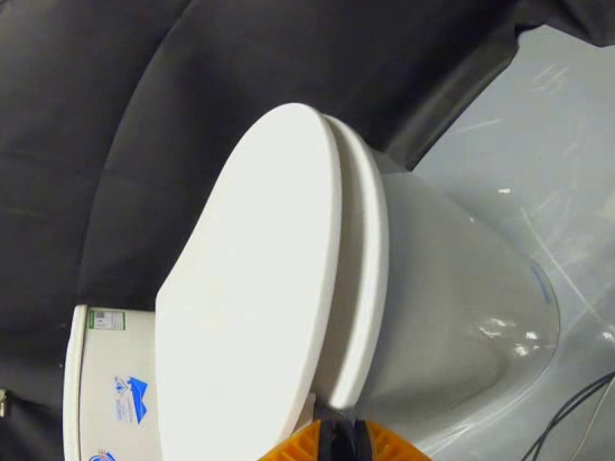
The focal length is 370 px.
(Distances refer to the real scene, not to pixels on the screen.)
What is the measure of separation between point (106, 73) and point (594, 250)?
851 mm

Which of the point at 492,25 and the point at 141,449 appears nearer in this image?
the point at 141,449

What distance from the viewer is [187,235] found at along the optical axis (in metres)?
0.793

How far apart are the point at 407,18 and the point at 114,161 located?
637mm

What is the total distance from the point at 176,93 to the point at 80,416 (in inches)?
23.98

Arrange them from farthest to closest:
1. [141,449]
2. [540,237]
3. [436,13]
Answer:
[436,13] > [540,237] > [141,449]

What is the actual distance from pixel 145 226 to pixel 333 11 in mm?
614

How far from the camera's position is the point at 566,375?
408mm

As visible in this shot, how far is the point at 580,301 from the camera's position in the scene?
1.405 ft

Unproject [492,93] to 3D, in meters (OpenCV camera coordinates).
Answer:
(0.376, -0.351, 0.663)

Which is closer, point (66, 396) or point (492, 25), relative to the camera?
point (66, 396)

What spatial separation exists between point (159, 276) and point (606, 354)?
3.011ft

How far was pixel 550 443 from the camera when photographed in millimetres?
378

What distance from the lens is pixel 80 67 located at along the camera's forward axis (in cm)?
48.4

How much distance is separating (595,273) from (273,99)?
641 mm

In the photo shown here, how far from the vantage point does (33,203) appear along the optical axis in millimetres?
604

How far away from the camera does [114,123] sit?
22.89 inches

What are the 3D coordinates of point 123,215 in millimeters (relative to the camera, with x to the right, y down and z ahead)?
(-385, -48, 708)

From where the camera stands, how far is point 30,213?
614 mm

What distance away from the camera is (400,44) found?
0.632 m

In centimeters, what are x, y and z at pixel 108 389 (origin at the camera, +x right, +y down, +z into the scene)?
(-30.2, 25.2, 43.5)

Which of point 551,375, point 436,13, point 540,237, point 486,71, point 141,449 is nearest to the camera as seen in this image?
point 141,449

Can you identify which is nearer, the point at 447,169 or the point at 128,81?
the point at 128,81
